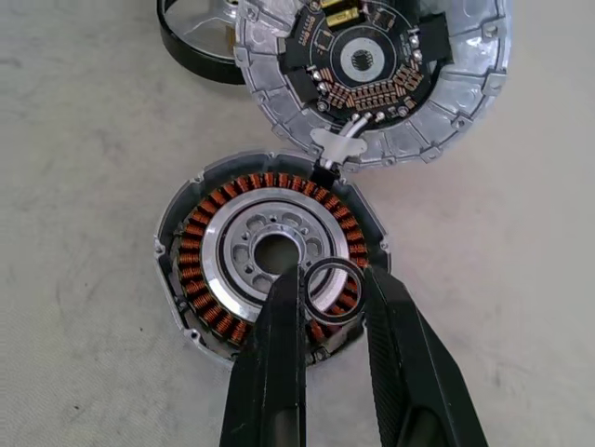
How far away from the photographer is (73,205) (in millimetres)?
159

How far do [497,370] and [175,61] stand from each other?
0.745 ft

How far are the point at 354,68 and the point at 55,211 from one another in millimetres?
136

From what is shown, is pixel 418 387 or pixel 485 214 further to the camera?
pixel 485 214

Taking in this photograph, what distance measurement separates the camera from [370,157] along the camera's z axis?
0.150 m

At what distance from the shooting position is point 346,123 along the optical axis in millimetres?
142

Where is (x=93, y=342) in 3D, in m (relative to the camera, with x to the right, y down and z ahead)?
(-0.074, 0.044, 0.135)

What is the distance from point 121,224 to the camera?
15.9cm

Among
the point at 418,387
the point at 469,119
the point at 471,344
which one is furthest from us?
the point at 471,344

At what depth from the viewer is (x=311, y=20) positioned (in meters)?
0.121

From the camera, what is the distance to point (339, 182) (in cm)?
15.8

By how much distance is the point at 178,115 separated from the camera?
19.2 cm

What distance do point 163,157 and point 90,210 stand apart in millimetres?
41

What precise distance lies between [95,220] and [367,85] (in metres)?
0.125

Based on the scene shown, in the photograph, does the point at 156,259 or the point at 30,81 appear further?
the point at 30,81

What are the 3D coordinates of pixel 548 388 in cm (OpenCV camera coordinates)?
(11.2, 7.3, 16.0)

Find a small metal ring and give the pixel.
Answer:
(333, 291)

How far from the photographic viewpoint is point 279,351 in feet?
0.222
